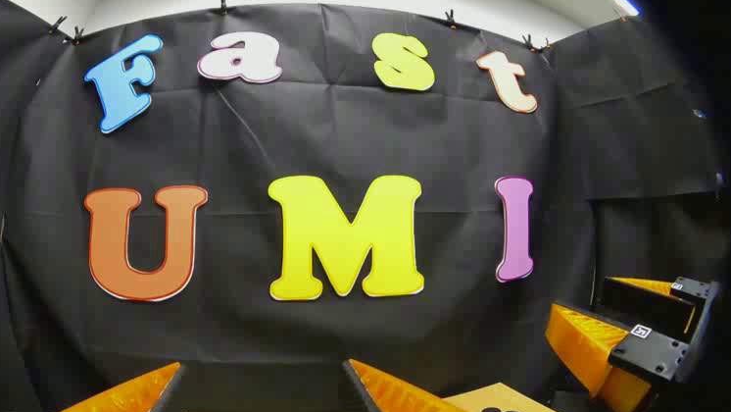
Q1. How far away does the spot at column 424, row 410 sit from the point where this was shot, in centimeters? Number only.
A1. 9.4

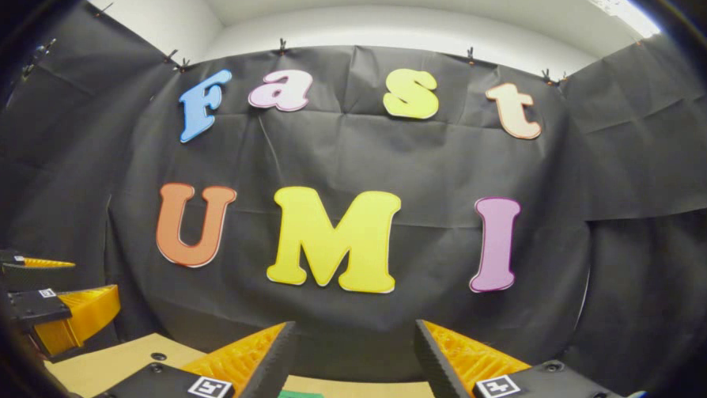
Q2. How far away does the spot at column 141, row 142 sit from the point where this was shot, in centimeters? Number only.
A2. 72.4

